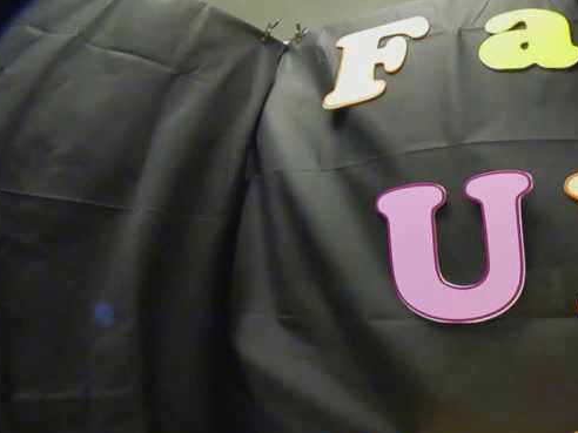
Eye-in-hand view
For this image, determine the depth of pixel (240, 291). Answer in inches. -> 33.8 inches
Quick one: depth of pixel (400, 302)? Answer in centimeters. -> 66.1 centimeters
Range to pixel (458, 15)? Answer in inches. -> 32.6 inches
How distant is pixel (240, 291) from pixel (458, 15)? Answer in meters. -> 0.958 meters
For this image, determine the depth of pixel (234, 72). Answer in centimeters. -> 104.6 centimeters
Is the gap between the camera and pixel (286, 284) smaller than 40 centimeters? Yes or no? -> no
